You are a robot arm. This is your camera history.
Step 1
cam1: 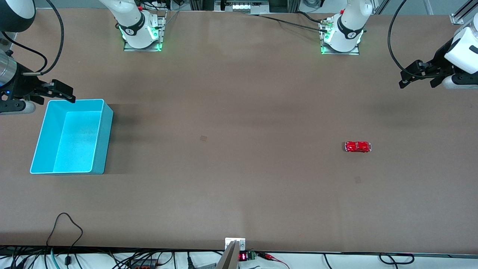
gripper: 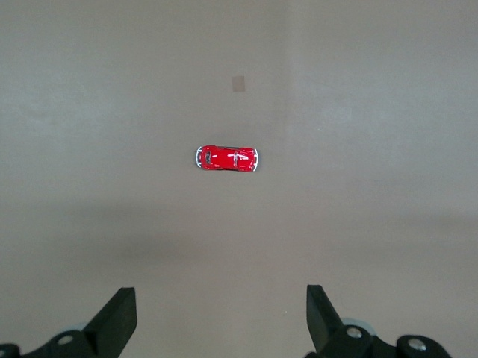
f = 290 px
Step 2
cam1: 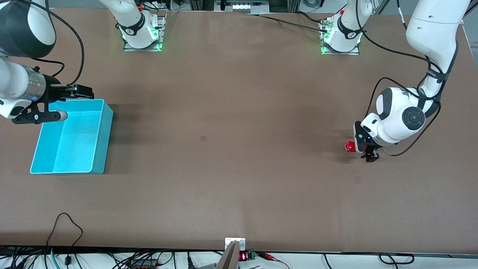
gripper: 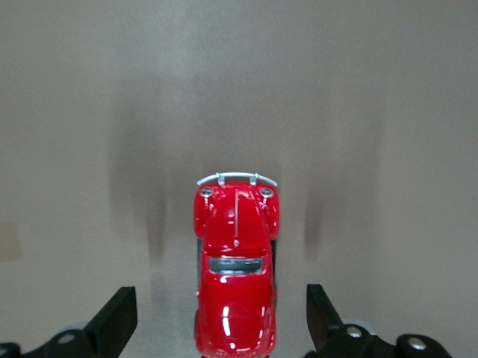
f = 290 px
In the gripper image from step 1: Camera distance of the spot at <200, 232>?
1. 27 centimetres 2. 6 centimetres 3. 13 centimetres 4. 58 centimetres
4.
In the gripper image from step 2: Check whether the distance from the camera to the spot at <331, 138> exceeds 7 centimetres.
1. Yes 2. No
1.
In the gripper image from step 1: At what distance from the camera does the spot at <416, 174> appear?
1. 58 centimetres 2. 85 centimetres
1.
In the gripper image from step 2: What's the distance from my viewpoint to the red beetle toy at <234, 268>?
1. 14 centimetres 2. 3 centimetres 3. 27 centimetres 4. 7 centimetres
1.
